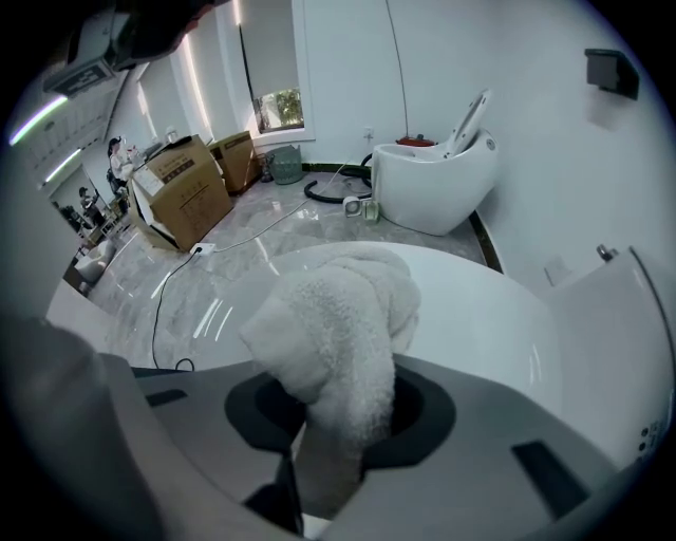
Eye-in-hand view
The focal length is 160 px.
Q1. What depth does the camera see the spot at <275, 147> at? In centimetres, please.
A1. 140.0 cm.

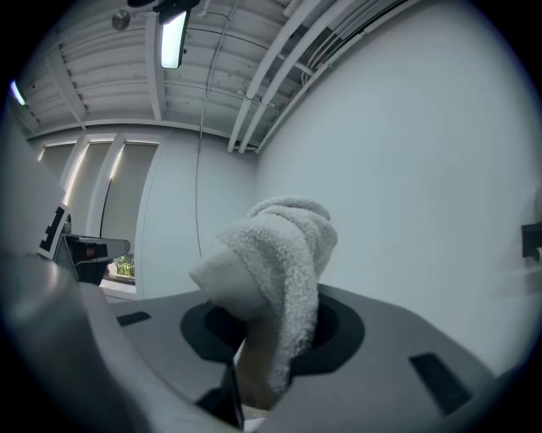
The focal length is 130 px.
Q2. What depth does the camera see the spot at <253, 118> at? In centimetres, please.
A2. 124.1 cm.

